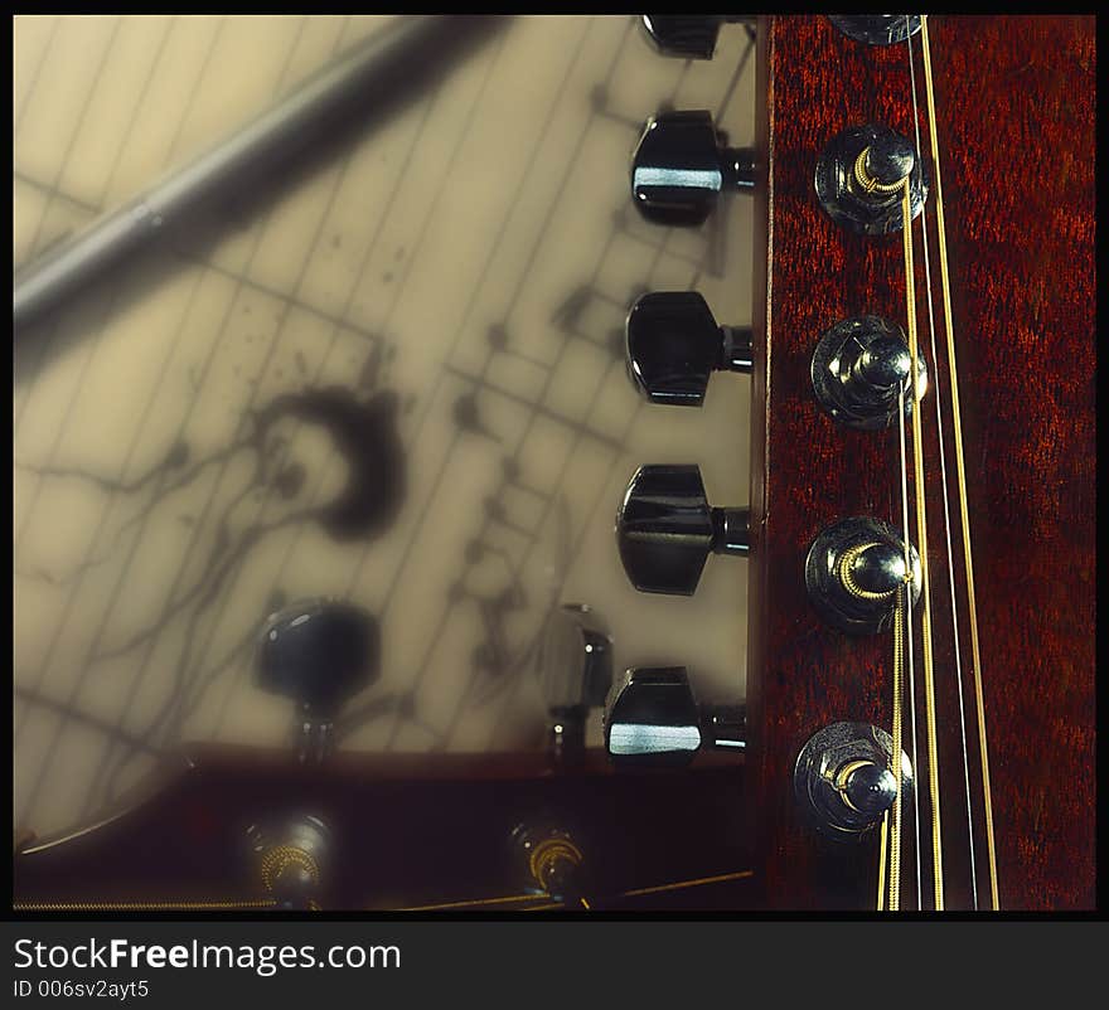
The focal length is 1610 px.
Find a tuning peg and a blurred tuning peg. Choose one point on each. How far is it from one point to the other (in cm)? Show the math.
Tuning peg: pixel (318, 663), depth ≈ 26.1 cm
Blurred tuning peg: pixel (574, 674), depth ≈ 26.0 cm
Difference across the image ≈ 4.1 cm
Depth difference = 26.1 − 26.0 = 0.1 cm
Total distance = √(difference across the image² + depth difference²) = √(4.1² + 0.1²) = 4.1 cm
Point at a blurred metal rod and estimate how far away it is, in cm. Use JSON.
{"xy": [251, 151], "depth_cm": 26.2}
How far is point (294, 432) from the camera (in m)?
0.26
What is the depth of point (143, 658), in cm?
26.3
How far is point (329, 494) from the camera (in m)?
0.26
